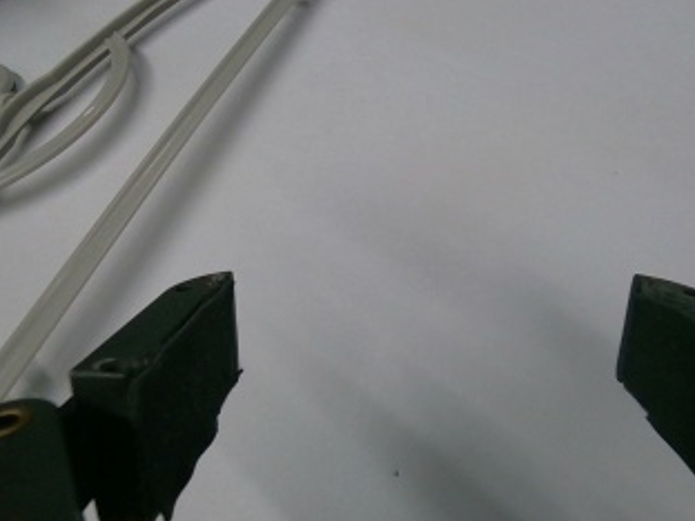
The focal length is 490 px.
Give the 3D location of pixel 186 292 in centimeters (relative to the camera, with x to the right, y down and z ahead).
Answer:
(-2.8, 0.6, 8.7)

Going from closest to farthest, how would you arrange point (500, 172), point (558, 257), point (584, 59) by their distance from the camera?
1. point (558, 257)
2. point (500, 172)
3. point (584, 59)

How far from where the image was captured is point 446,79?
21.9 cm

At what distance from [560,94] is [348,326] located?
137 mm

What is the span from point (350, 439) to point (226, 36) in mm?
223

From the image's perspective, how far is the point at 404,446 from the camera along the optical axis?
5.33 inches

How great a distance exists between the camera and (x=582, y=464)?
12.5 cm

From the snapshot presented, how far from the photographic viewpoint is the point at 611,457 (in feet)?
0.408

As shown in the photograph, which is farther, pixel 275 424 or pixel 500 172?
pixel 500 172

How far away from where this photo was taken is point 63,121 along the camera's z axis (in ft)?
0.803

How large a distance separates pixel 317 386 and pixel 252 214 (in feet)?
0.249

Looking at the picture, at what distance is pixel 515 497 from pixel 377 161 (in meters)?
0.130

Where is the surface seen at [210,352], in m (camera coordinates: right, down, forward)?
(-0.023, 0.015, 0.082)

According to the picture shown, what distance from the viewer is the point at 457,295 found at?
0.521 feet

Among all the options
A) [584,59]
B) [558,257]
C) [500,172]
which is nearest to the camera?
[558,257]

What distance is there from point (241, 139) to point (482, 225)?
0.113 m

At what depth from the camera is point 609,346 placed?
5.54 inches

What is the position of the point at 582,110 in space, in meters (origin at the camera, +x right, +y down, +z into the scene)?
(0.098, -0.063, 0.195)

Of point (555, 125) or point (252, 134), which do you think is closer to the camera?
point (555, 125)

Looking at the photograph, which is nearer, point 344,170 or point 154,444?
point 154,444

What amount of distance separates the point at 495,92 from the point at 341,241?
0.100 meters

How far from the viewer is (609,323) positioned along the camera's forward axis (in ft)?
0.475

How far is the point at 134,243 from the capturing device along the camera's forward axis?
194mm
